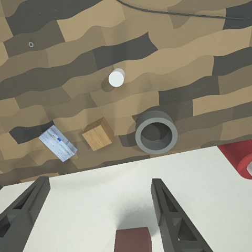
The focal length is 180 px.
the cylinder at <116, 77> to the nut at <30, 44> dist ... 220 mm.
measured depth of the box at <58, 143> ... 478 mm.
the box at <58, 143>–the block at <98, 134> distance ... 136 mm.
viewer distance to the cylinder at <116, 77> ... 368 mm.
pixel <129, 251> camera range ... 1495 mm.
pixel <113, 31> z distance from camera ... 382 mm.
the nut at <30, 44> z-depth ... 396 mm.
